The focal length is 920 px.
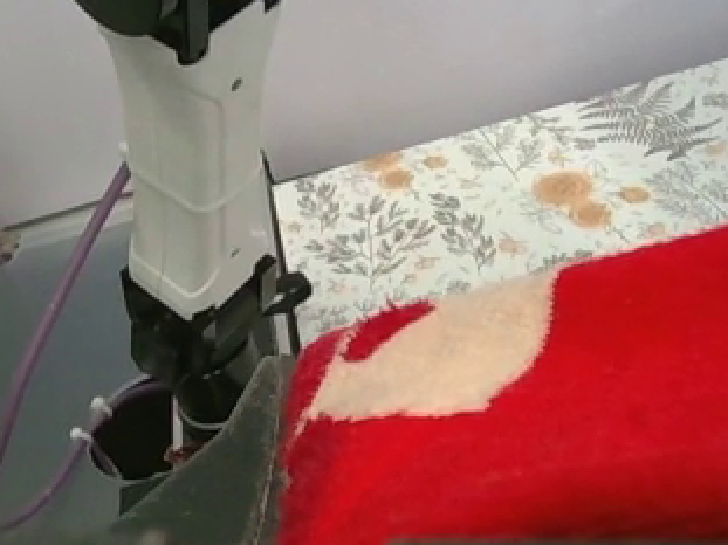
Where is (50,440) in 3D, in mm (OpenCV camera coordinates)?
(-220, 118, 636)

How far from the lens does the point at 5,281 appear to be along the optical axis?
2.632 ft

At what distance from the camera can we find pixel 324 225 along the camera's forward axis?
761mm

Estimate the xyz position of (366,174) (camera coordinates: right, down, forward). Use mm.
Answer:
(1, -86, 803)

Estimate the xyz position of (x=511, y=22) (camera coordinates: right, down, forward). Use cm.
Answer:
(12.8, -21.9, 80.9)

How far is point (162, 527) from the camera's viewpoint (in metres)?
0.078

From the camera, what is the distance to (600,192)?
71.9 cm

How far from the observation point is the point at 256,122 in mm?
422

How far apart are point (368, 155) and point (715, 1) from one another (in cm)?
33.9

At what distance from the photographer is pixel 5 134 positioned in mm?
807

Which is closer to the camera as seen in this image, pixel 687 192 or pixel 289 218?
pixel 687 192

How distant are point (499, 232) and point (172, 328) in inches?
11.50

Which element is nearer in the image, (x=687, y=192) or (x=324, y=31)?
(x=687, y=192)

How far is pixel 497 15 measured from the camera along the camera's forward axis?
80.4 cm

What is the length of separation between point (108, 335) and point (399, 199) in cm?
25.9

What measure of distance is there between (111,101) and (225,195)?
16.40 inches

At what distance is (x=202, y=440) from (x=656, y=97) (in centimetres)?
48.7

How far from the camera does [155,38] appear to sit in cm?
34.5

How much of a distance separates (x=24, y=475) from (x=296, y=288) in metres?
0.225

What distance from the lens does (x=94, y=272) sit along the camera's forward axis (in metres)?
0.779
